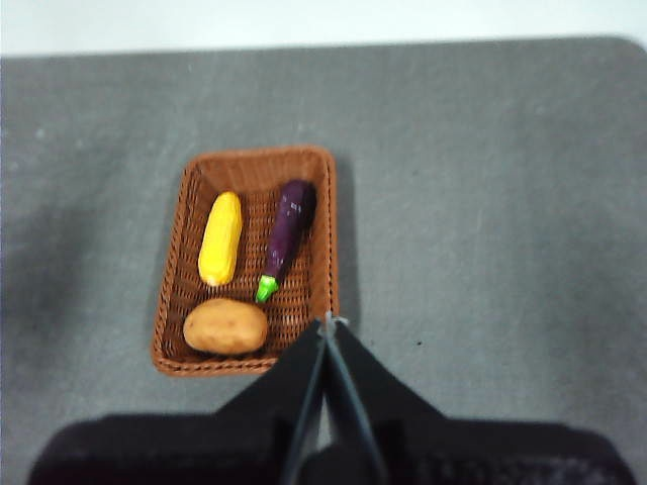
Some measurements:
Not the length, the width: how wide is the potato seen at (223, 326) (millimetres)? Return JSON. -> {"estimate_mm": 57}
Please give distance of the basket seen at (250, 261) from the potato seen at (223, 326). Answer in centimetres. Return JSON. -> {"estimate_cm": 11.9}
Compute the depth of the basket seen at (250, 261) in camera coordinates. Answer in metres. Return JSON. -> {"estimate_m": 0.569}
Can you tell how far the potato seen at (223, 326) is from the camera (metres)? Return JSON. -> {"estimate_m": 0.468}
